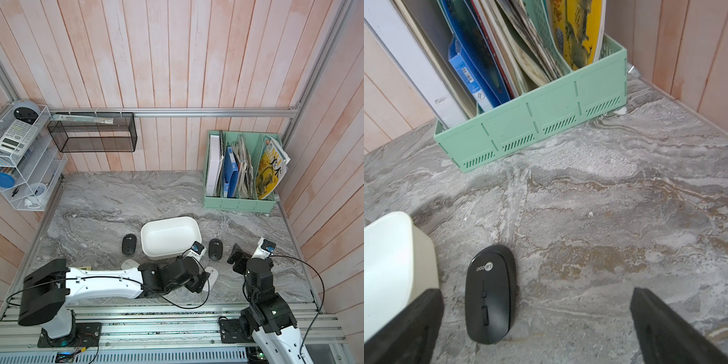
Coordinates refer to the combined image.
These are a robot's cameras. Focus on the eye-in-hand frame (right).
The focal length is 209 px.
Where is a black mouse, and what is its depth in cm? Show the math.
Pixel: (491, 293)
Edges: (465, 293), (516, 295)
Apparent span = √((516 - 465)² + (295 - 293)²) = 51 px
Physical span ≈ 6.0 cm
Distance = focal length · physical span / apparent span = 209 · 6.0 / 51 = 24.6 cm
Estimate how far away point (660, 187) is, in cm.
26.8
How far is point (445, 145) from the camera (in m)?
0.36
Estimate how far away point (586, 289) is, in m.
0.23
